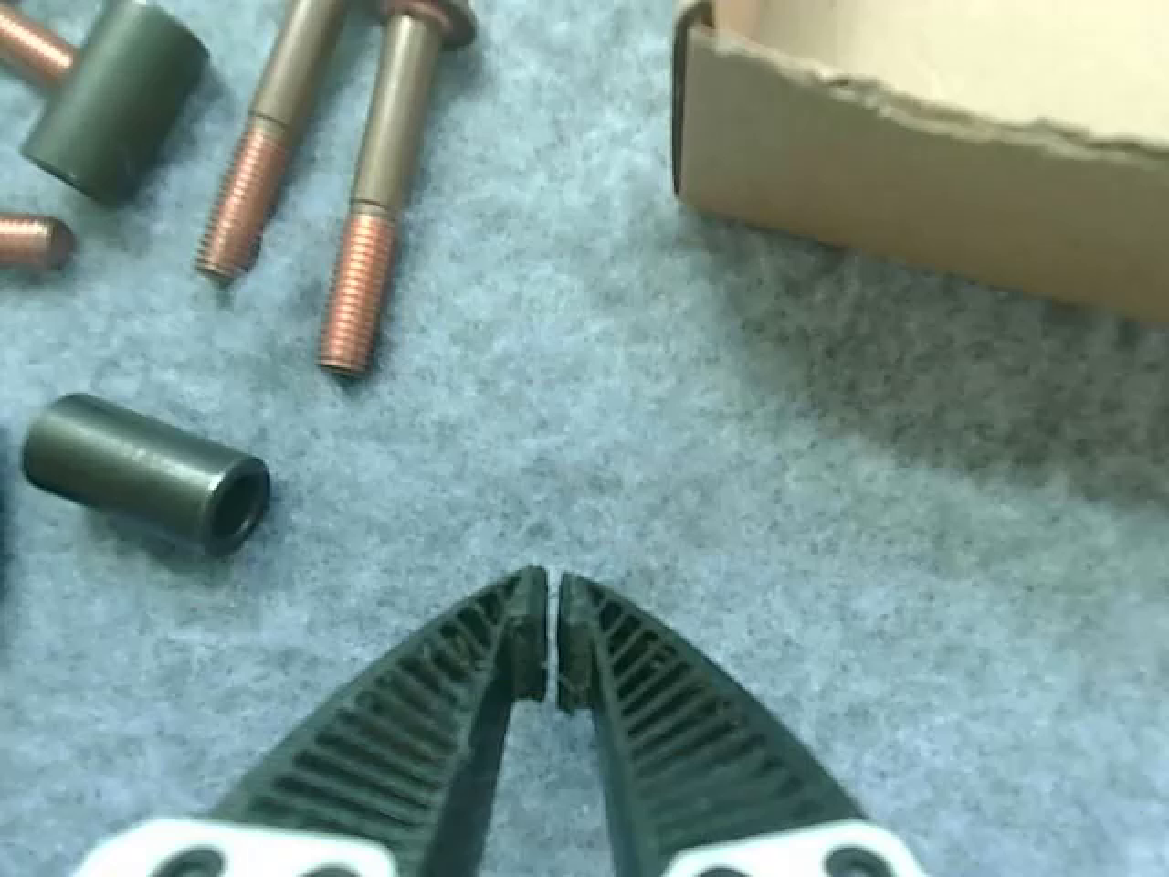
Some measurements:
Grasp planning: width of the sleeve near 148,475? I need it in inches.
0.6 in.

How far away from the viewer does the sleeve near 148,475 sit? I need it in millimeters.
130 mm.

